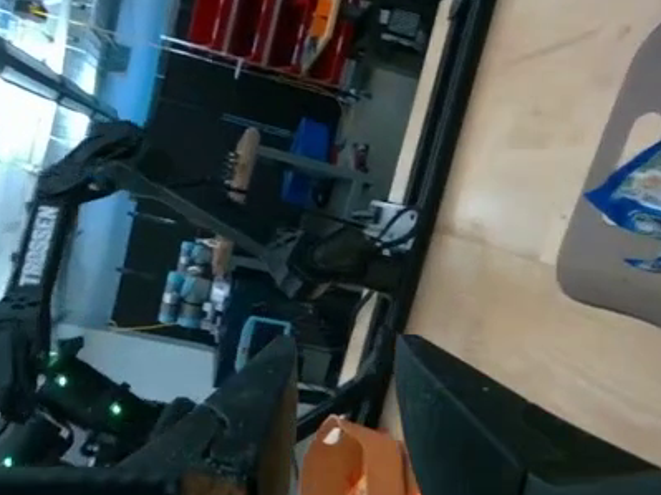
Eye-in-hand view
Operator: Estimate the camera's range to the surface at [216, 100]. Round it.
Robot: 171 in
Operator: how far the surface at [216, 100] from the surface at [88, 381]
Round it.
Robot: 162 in
Operator: how far apart the surface at [623, 411] and the surface at [423, 138]
Round it.
Robot: 17 in
Operator: Compare the depth of the surface at [575, 116] and the surface at [88, 381]; which is closer to the camera?
Robot: the surface at [575, 116]
